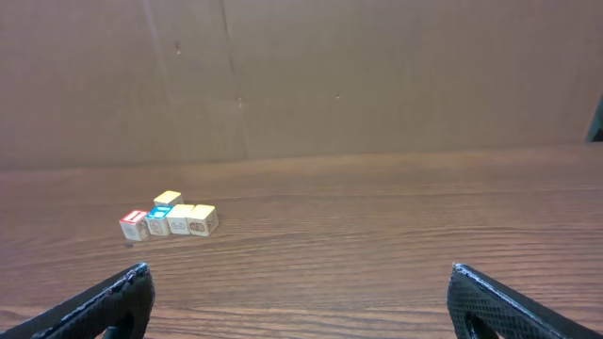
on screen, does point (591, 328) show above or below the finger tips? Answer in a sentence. In the frame, point (591, 328) is below the finger tips.
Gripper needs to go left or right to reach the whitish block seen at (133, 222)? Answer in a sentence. From the hand's current position, the whitish block seen at (133, 222) is to the left.
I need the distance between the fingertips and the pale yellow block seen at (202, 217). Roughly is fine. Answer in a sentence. Right now, the pale yellow block seen at (202, 217) is 14 in from the gripper tips.
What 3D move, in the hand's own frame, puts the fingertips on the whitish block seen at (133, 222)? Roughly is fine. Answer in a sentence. In the gripper's frame, the offset from the fingertips to the whitish block seen at (133, 222) is 9 in left, 7 in down and 11 in forward.
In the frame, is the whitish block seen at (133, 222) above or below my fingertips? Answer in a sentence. In the frame, the whitish block seen at (133, 222) is above the fingertips.
